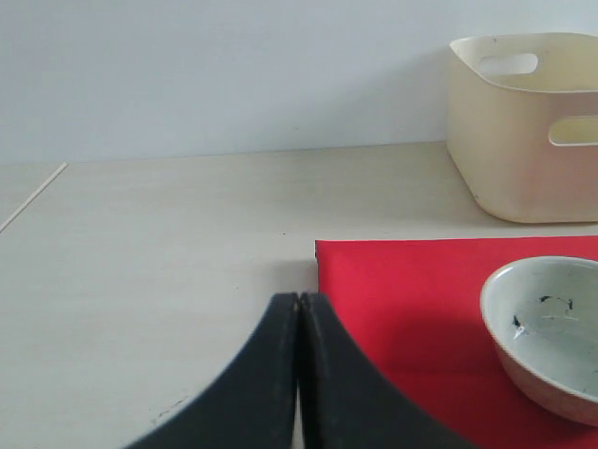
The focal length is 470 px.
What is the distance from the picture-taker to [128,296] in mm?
441

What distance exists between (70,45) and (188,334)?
0.455 meters

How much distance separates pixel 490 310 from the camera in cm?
31.4

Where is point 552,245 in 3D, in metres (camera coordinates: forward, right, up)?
(0.449, 0.241, -0.019)

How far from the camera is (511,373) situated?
30.2 cm

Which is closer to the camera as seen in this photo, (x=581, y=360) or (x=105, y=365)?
(x=581, y=360)

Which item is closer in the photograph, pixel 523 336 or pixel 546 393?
pixel 546 393

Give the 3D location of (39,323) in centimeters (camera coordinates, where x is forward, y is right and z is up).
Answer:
(42.1, -22.9, -8.7)

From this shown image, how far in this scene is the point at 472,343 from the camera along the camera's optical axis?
35.3 centimetres

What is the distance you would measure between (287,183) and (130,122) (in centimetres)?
25.7

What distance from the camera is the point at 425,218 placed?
516 mm

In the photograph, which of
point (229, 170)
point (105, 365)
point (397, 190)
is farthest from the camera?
point (229, 170)

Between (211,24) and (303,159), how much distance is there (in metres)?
0.218

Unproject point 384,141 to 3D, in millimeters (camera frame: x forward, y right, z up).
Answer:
(690, 128, 123)

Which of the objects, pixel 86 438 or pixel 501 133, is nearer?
pixel 86 438

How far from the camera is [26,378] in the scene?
0.373 meters

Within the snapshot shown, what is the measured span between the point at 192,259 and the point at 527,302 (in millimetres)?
307

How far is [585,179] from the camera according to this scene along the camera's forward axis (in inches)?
17.82

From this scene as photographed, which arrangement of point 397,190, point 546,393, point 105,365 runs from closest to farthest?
1. point 546,393
2. point 105,365
3. point 397,190

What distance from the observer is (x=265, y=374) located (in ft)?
0.262

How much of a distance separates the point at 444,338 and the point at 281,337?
296 millimetres

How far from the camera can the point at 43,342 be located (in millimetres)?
402

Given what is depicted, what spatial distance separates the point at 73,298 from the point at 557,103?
47.1 cm
